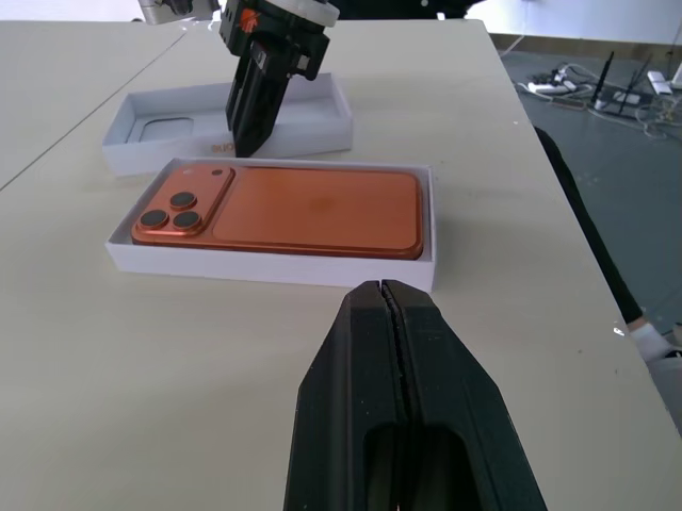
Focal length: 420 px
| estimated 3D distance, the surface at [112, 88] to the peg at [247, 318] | Not found |
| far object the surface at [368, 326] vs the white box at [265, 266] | The white box at [265, 266] |
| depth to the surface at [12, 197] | 294 millimetres |
